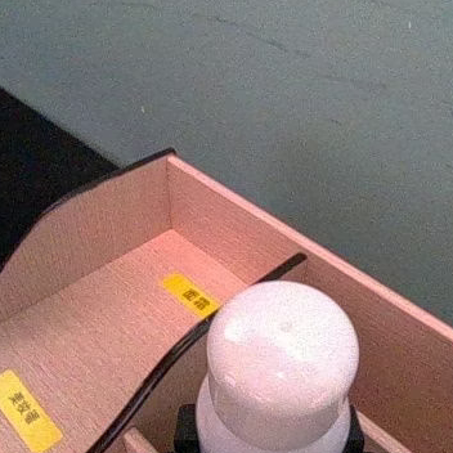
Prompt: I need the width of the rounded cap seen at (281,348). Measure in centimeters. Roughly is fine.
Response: 3 centimeters

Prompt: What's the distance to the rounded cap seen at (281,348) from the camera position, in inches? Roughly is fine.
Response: 4 inches

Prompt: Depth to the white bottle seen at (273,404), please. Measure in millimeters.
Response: 106 millimeters

